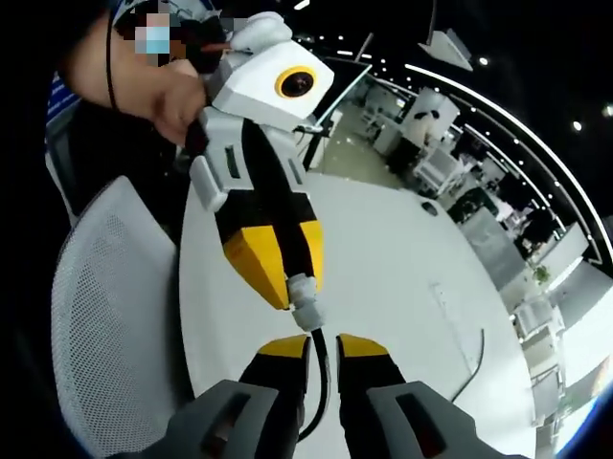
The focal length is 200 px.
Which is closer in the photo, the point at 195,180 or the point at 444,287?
the point at 195,180

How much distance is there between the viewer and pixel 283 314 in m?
0.296

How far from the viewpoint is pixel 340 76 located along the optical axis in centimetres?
44.4

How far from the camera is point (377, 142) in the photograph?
11.617ft

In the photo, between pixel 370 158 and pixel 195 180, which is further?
pixel 370 158

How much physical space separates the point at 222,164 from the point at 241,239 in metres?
0.038

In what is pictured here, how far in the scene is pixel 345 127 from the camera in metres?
3.941

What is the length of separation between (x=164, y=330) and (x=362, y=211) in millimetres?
554

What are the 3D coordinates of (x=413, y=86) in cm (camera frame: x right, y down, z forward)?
(276.7, -427.0, 402.8)

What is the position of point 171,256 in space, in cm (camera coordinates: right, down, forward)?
(-24.2, 3.2, 28.0)

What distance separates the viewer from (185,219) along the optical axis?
1.086 ft

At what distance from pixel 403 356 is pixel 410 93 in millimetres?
6200

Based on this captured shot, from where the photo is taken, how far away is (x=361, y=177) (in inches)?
99.05

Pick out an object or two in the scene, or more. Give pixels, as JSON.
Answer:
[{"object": "black cable", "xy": [324, 368]}]

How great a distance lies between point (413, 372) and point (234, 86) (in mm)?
465

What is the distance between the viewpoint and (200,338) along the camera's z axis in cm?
21.9

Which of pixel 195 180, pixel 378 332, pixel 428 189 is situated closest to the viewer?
pixel 195 180

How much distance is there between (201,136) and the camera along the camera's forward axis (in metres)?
0.084
